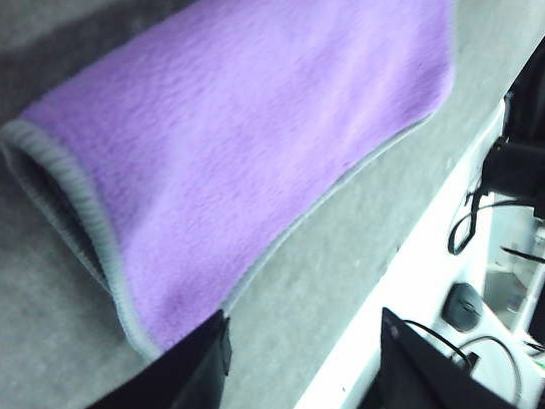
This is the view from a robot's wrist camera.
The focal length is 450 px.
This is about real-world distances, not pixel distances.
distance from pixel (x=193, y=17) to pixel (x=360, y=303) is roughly 262 millimetres
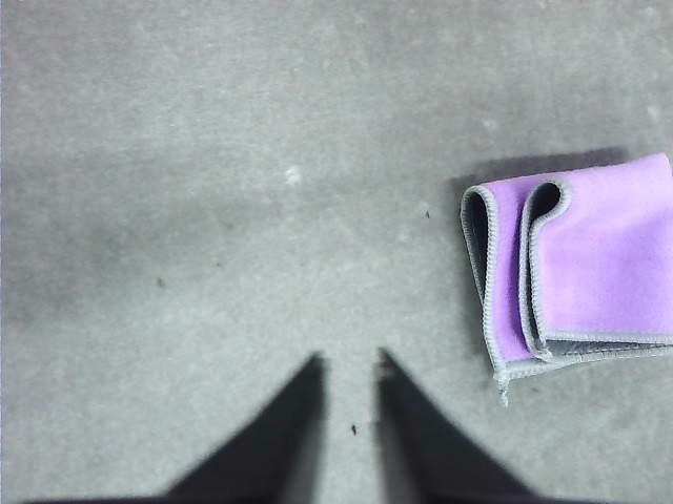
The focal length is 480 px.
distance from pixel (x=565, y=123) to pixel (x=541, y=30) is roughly 62 millimetres
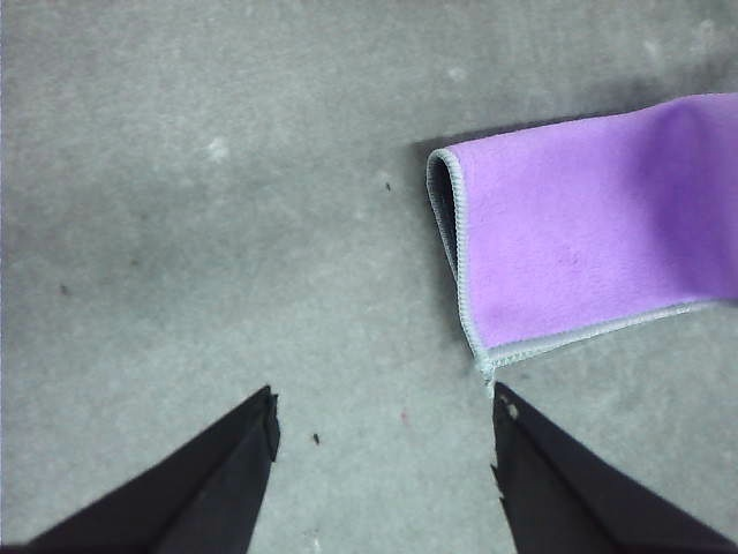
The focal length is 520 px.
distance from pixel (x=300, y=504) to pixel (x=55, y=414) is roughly 110 millimetres
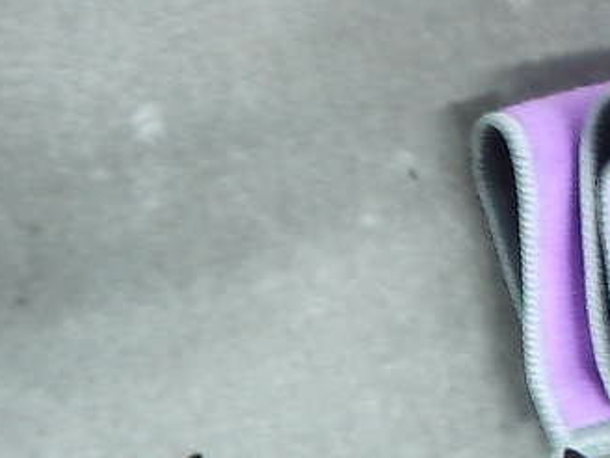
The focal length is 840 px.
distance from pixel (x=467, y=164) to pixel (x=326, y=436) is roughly 97 millimetres
